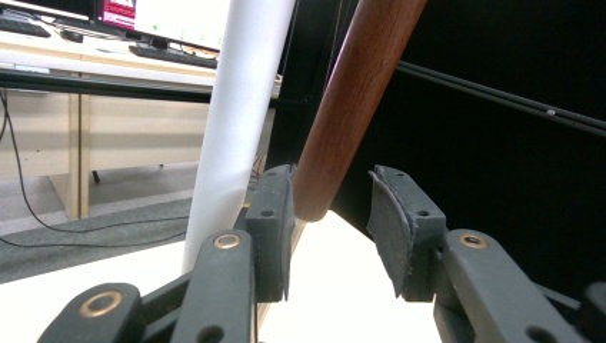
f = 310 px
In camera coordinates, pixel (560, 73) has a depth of 916 millimeters.
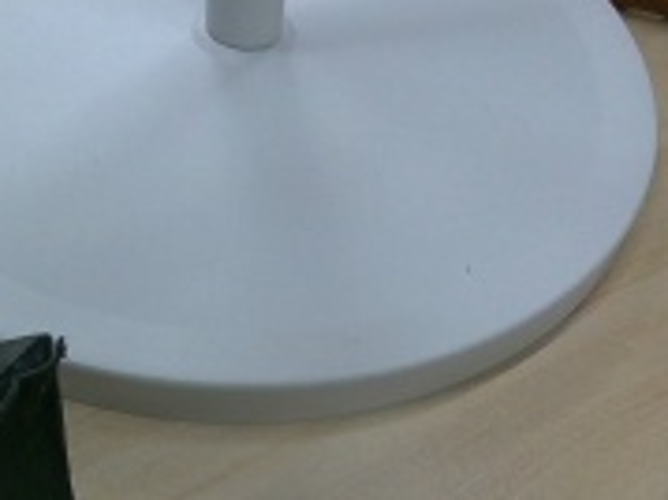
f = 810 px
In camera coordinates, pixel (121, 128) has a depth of 180 millimeters.
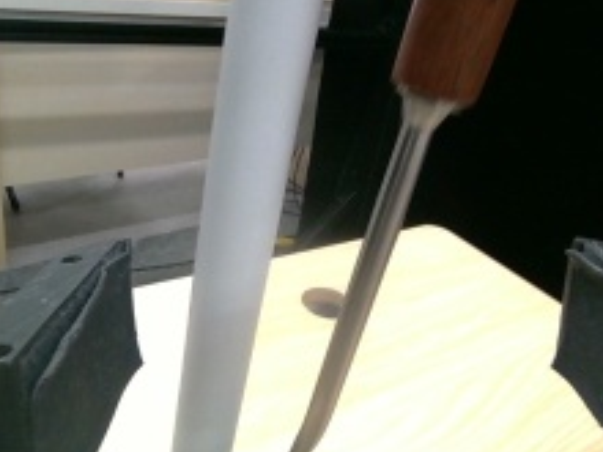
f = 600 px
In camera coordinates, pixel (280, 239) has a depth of 1966 millimeters.
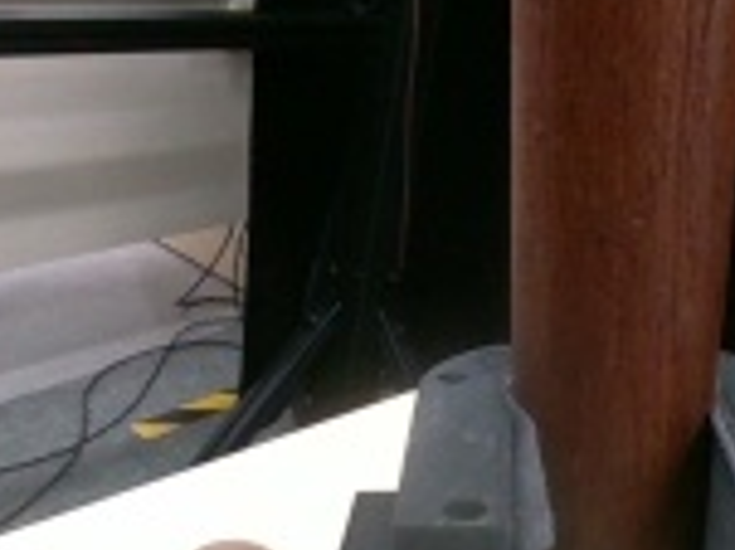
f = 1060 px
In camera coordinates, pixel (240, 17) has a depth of 1298 millimeters.
